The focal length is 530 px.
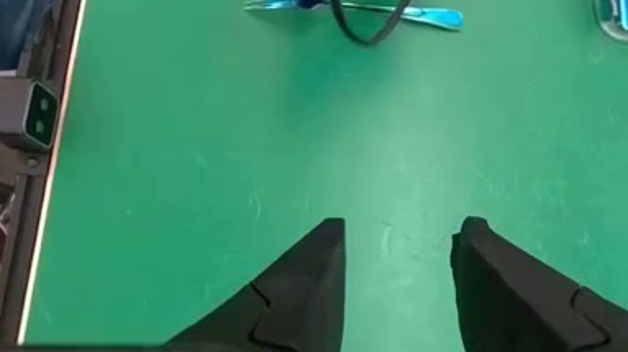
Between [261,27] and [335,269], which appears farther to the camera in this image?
[261,27]

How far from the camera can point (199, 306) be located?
42.6 centimetres

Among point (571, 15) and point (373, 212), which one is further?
point (571, 15)

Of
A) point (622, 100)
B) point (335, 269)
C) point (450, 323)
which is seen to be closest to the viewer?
point (335, 269)

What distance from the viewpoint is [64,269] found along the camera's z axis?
0.42 metres

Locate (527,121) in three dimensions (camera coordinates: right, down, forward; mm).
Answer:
(201, -51, 484)

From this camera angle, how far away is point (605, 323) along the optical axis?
6.3 centimetres

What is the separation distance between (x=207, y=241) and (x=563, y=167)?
325 millimetres

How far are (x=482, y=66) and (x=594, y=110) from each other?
0.387 ft

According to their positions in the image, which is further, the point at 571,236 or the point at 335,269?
the point at 571,236

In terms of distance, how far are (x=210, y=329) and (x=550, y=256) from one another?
457 mm

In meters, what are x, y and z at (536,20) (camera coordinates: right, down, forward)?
(0.222, -0.155, 0.507)

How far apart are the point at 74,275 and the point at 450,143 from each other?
328 millimetres

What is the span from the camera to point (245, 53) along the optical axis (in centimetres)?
47.2

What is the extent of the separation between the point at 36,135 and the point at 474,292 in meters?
0.40

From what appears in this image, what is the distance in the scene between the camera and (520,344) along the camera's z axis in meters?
0.07

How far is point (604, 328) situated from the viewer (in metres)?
0.06

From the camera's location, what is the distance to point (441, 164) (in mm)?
468

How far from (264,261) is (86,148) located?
0.563 ft

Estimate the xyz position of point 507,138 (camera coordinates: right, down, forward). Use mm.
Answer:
(179, -35, 479)

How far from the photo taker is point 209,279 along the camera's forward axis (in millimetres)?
431

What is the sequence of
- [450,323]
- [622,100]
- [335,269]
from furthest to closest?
[622,100], [450,323], [335,269]

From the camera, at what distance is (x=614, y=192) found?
1.567 feet
